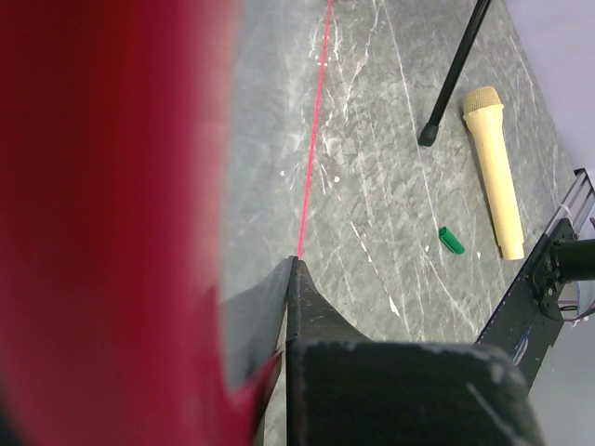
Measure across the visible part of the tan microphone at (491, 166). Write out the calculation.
Physical size ≈ 23.1 cm
Edges: (480, 88), (506, 259)
Size in pixels = √((506 - 480)² + (259 - 88)²) = 173 px
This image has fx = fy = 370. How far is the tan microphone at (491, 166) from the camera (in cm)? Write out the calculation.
Distance = focal length · physical size / size in pixels = 370 · 23.1 / 173 = 49.4 cm
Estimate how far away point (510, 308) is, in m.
0.488
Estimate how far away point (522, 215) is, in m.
0.558
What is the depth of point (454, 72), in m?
0.394
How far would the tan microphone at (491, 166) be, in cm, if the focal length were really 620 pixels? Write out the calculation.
Distance = focal length · physical size / size in pixels = 620 · 23.1 / 173 = 82.8 cm
